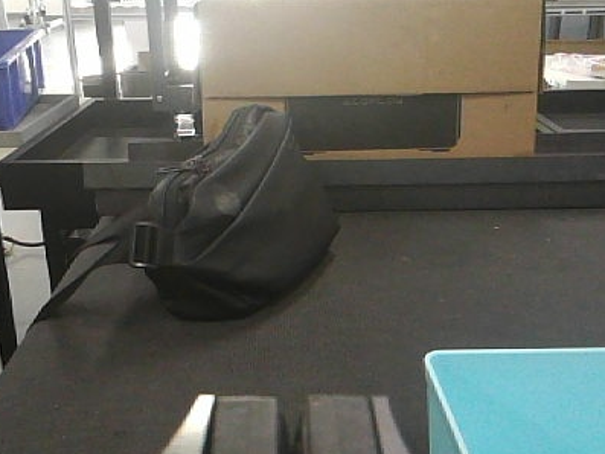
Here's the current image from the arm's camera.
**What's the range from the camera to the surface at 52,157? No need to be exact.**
around 1568 mm

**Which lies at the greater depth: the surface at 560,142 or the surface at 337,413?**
the surface at 560,142

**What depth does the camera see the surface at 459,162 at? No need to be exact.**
around 1027 mm

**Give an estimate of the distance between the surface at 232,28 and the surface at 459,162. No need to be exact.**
around 350 mm

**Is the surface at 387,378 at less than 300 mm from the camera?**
no

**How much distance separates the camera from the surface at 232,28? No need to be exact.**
around 977 mm

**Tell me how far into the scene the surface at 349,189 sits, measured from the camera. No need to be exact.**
around 1036 mm

